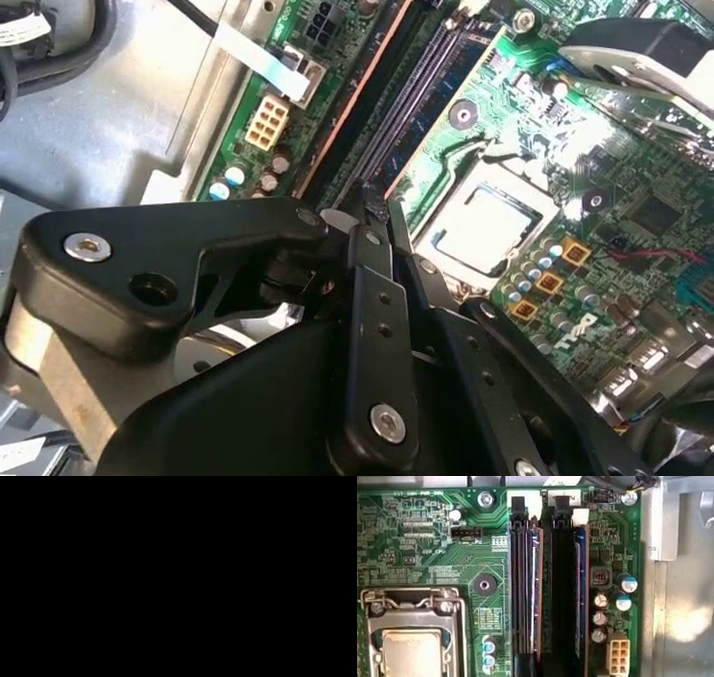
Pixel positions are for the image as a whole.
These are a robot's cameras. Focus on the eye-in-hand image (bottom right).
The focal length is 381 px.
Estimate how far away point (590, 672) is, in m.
0.191
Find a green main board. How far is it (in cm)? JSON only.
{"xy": [420, 538], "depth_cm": 19.3}
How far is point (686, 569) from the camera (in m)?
0.213
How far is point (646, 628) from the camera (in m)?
0.211
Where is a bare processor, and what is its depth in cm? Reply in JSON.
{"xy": [412, 659], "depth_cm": 19.5}
